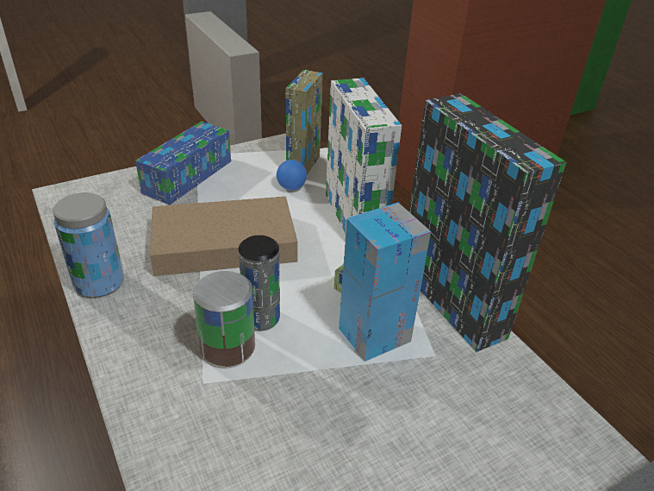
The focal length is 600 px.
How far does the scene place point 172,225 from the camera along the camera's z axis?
3.157 feet

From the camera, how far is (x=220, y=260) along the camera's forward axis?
93.5 cm

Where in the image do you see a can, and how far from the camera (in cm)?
(225, 317), 73.4 cm

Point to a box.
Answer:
(217, 233)

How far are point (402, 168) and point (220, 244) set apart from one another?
1.408 metres

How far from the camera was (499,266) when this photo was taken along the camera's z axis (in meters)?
0.738

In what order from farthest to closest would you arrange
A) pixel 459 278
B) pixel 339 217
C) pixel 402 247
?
pixel 339 217 → pixel 459 278 → pixel 402 247

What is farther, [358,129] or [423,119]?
[358,129]

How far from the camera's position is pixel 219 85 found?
2.334m

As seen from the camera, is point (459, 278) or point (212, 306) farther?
point (459, 278)

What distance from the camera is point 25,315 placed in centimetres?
168.2

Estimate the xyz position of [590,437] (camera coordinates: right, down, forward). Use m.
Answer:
(0.321, 0.234, 0.732)

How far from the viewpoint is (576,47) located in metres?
2.032

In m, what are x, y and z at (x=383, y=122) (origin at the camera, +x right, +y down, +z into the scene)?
(0.083, -0.177, 0.872)

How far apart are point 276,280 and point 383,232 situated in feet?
0.567

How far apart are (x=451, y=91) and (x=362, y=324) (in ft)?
4.200

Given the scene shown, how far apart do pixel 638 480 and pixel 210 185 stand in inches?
34.00

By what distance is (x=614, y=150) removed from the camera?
2.569 metres

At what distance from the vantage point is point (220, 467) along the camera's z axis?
2.241ft

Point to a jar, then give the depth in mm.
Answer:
[89,243], 825 mm
